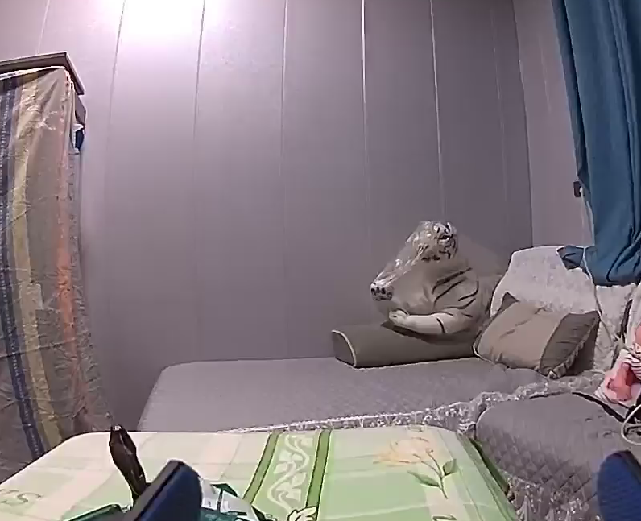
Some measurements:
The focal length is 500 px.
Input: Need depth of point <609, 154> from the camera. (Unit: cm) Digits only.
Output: 181.9
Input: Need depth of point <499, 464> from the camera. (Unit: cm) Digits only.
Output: 113.2
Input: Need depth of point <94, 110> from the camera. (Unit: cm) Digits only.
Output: 200.2
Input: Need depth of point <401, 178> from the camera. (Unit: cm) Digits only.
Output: 236.3
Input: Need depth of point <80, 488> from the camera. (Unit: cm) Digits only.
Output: 58.7
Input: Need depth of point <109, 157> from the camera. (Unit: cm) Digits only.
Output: 202.0
